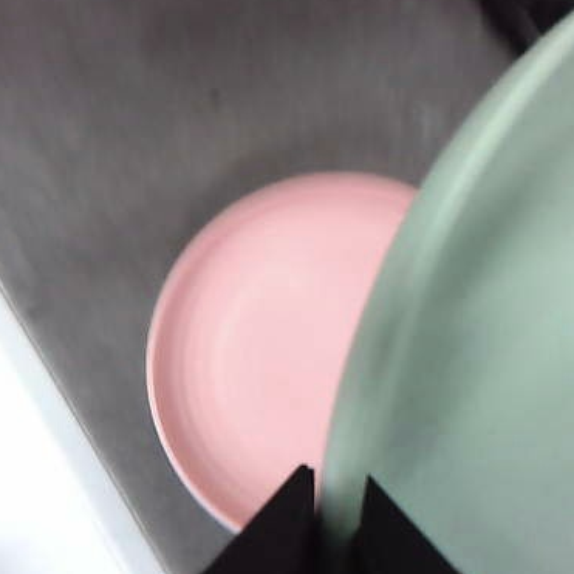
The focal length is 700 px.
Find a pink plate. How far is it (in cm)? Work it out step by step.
Location: (260, 300)
Endpoints: (199, 499), (310, 175)
Apparent size = sqrt((310 - 199)^2 + (499 - 175)^2) = 342 px
Actual size: about 17.9 cm
Depth = focal length * actual size / apparent size = 700 * 17.9 / 342 = 36.6 cm
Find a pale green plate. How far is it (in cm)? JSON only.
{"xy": [573, 393], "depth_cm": 15.3}
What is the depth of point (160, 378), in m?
0.355
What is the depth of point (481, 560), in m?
0.149
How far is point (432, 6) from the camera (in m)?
0.426
